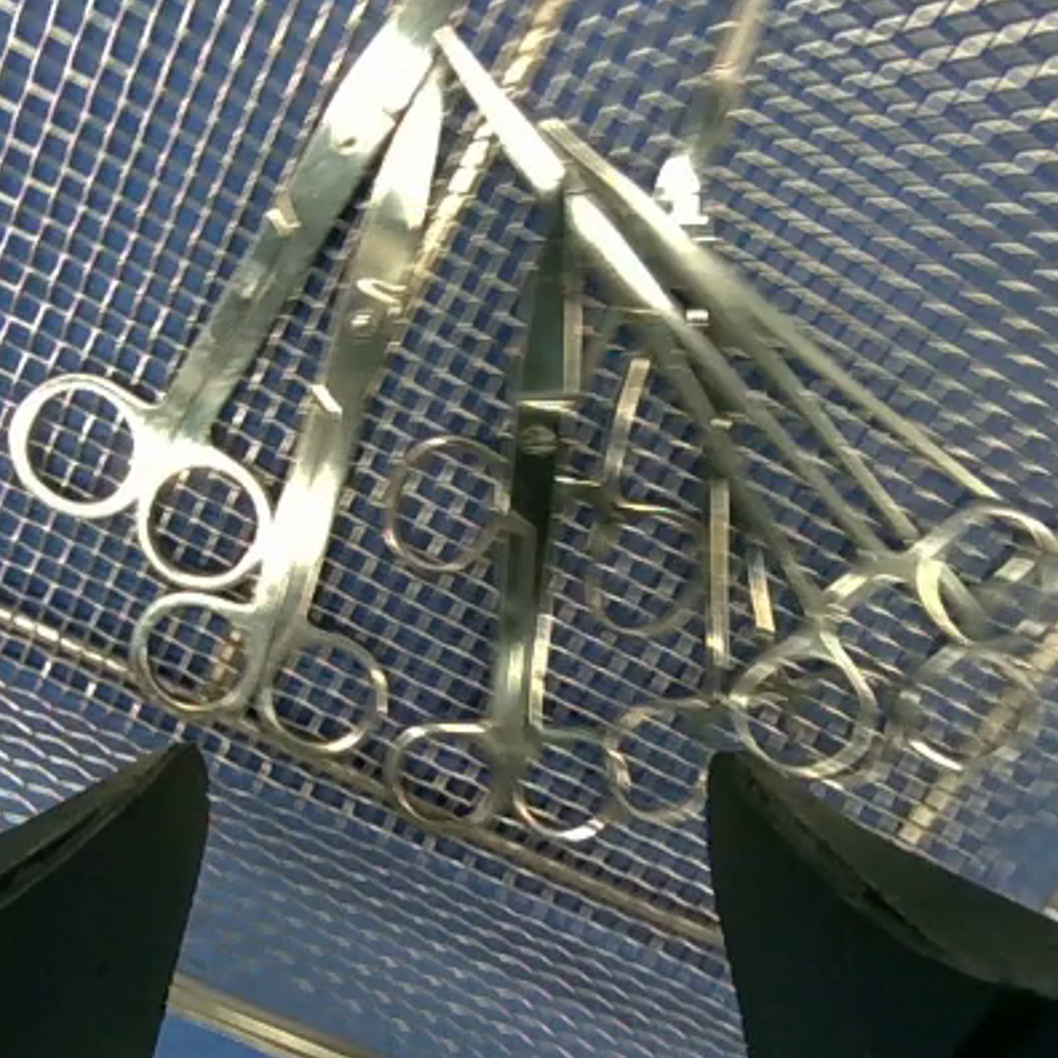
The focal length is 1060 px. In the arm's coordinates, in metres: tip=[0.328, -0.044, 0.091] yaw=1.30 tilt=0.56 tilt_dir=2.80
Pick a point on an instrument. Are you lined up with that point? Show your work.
Instrument: at (169, 428)
Spot straight below the gripper: (458, 617)
Error right in the picture ~ -0.055 m
Error up in the picture ~ 0.039 m
Picture right, in the arm's axes = (cos(yaw), sin(yaw)) = (cos(1.30), sin(1.30)) = (0.267, 0.964)
Picture up, in the arm's axes = (-sin(yaw), cos(yaw)) = (-0.964, 0.267)
Move = error right * picture right + error up * picture up = -0.055 * (0.267, 0.964) + 0.039 * (-0.964, 0.267) = (-0.052, -0.043) m
Target = tip + move = (0.328, -0.044) + (-0.052, -0.043) = (0.276, -0.087) m
Length of the move = sqrt((-0.052)**2 + (-0.043)**2) = 0.067 m
Lined up (within 0.02 m)? 0.067 >= 0.02, so no
